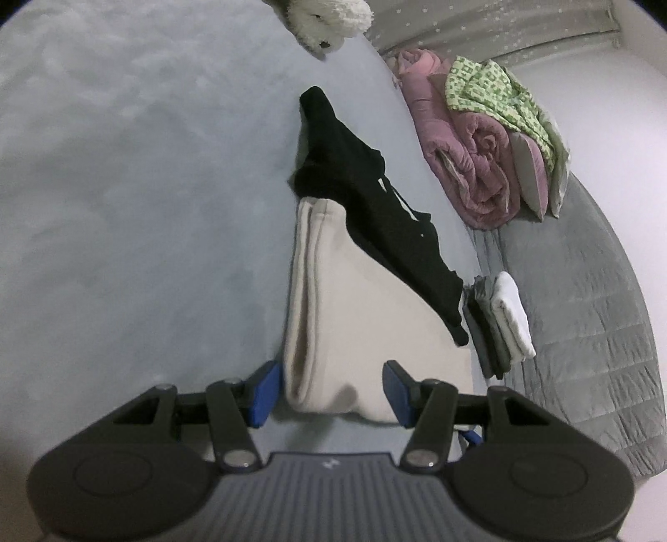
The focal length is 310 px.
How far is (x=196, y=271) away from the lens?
0.121 metres

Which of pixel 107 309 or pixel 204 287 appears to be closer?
pixel 107 309

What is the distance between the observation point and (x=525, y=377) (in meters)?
0.796

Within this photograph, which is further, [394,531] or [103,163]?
[103,163]

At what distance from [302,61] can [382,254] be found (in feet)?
0.848

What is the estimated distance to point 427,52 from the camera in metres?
1.518

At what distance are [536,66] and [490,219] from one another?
1.809 meters

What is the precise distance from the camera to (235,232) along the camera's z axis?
14.6cm

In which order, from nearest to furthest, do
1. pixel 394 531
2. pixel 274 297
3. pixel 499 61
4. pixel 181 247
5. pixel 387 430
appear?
pixel 394 531 < pixel 181 247 < pixel 274 297 < pixel 387 430 < pixel 499 61

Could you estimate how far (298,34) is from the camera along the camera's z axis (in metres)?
0.314

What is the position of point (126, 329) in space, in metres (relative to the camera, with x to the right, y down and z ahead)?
(-0.069, 0.012, 0.088)

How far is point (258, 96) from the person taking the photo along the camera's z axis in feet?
0.644

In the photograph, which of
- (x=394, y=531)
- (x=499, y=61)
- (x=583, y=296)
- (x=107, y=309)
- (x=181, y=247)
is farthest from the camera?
(x=499, y=61)

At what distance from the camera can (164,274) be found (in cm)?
10.7

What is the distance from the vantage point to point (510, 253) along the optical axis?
1.012 m

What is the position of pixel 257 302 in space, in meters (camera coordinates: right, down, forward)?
(-0.035, 0.004, 0.146)

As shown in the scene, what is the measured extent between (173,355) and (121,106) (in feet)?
0.372

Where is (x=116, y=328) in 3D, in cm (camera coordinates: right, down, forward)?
(-7.1, 1.1, 8.5)

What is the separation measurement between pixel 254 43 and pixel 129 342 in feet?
0.911

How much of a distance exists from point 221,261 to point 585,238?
1.306 m

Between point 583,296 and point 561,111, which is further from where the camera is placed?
point 561,111

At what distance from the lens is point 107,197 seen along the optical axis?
9.1 cm

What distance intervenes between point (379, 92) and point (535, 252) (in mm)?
796
